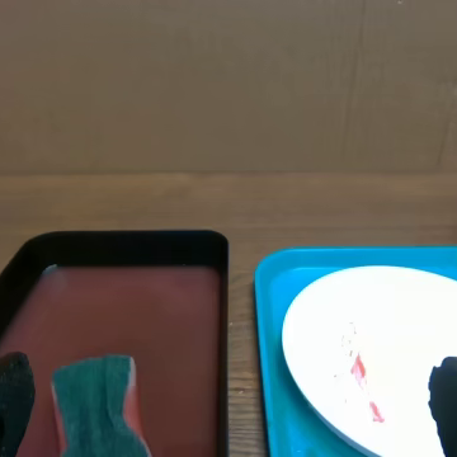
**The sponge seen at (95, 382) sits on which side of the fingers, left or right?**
left

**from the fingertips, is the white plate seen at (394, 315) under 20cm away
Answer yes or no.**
no

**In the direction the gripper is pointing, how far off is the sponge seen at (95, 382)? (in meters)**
About 0.114m.

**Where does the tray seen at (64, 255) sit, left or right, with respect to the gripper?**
Easy: left.

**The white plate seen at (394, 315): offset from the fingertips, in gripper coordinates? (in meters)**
Shift 0.130m right, 0.137m down and 0.199m forward.

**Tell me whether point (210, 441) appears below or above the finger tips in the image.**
In the image, point (210, 441) is below the finger tips.

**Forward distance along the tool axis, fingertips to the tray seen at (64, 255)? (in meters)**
0.269m along the approach axis.

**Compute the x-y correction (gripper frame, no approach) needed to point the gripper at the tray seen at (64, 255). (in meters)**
The gripper should go 0.161m left and 0.122m down.

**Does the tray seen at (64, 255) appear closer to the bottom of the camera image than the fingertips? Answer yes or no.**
No.

